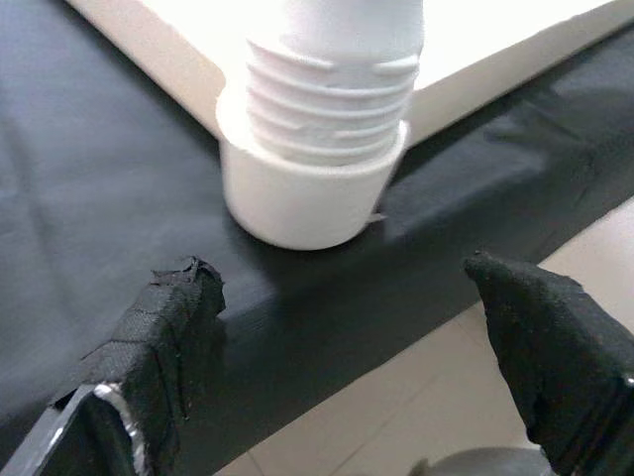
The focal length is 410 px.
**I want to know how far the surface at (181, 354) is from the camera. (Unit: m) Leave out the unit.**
0.077

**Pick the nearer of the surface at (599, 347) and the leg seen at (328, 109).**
surface at (599, 347)

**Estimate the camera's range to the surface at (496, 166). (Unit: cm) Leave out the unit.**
18.3

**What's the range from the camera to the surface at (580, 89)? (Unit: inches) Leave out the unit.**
9.2

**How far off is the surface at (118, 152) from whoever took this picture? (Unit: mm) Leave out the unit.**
160

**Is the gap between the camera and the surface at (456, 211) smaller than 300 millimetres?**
Yes.

